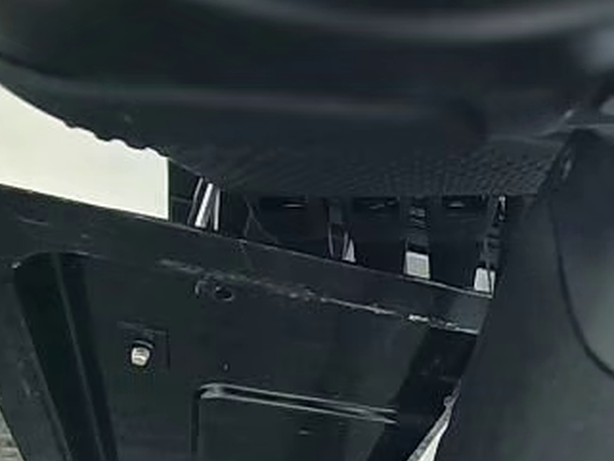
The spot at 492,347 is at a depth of 6.7 cm.
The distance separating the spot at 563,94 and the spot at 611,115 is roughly 0.6 cm.
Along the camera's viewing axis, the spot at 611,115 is 5.7 cm out.
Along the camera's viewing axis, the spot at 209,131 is 7.0 cm out.
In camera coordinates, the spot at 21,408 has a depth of 21.3 cm.
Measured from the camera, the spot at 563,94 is 5.7 cm away.
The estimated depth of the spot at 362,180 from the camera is 8.4 cm.
